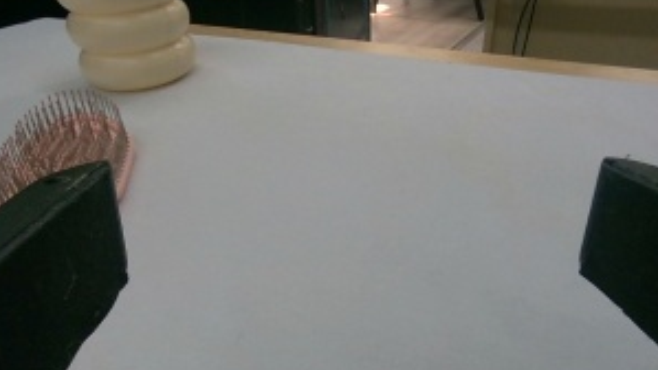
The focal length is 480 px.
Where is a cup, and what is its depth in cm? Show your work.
Location: (128, 20)
Edge pixels: (69, 32), (188, 10)
Size in the image = √((188 - 69)² + (32 - 10)²) = 121 px
Physical size ≈ 9.8 cm
Depth = focal length × physical size / size in the image = 480 × 9.8 / 121 = 38.9 cm
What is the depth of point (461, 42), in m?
2.863
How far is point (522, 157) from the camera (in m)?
0.278
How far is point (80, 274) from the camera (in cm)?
7.6
